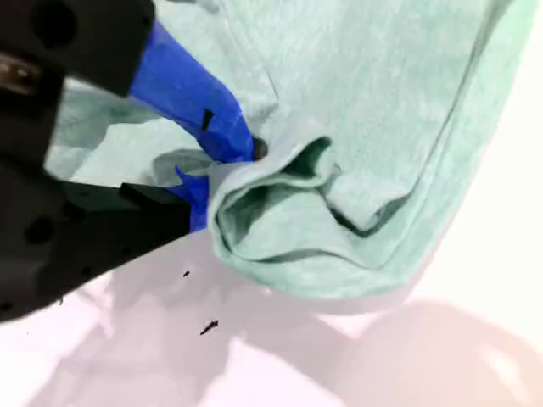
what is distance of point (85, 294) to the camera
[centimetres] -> 18.5 cm.
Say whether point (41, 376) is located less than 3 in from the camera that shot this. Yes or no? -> No.
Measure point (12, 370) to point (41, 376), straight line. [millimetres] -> 24 mm.
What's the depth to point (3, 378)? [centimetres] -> 19.9 cm.
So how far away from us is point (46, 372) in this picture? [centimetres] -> 18.7 cm.
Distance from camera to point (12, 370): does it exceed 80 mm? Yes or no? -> Yes.
